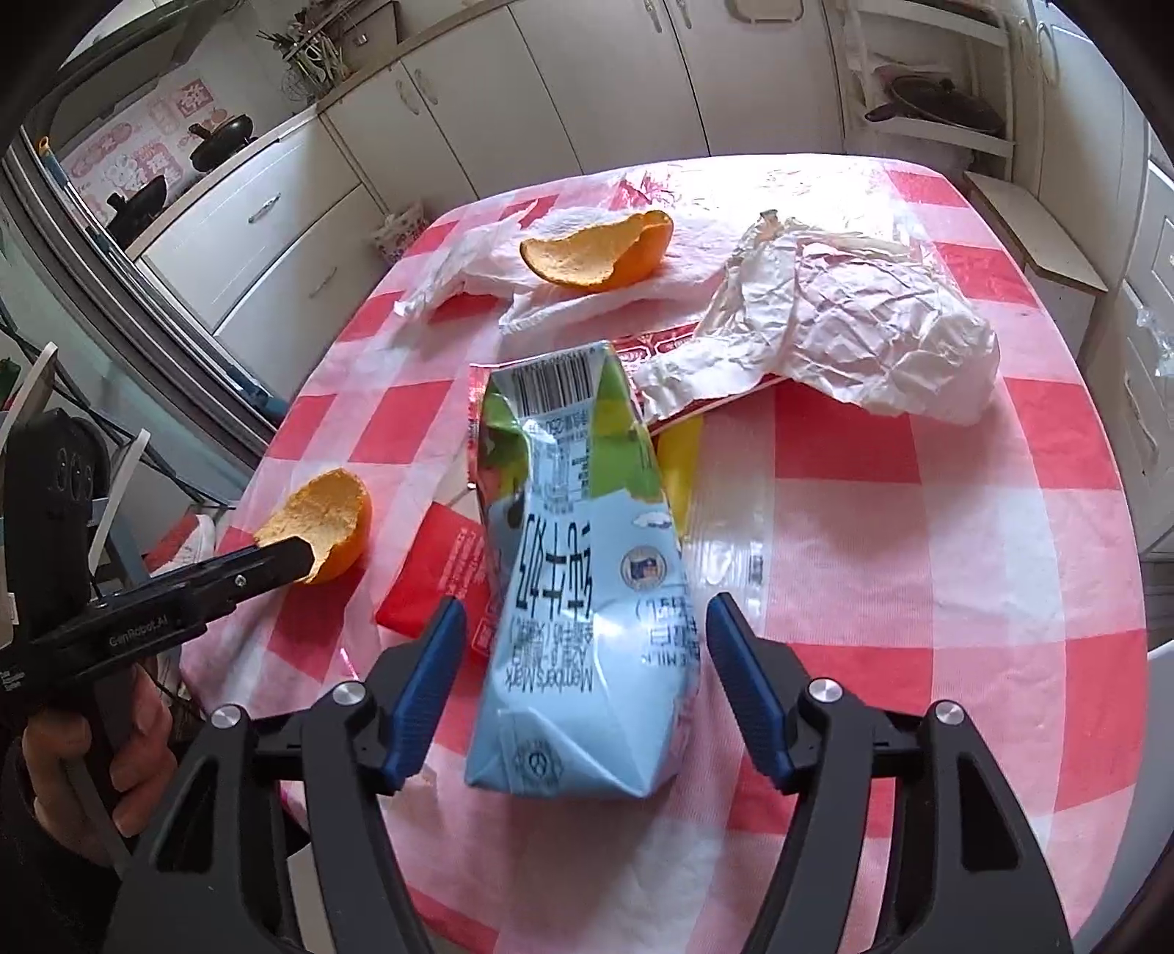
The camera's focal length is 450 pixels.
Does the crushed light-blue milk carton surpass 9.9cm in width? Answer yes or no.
no
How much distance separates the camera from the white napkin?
about 26.2cm
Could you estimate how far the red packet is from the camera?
about 15.5cm
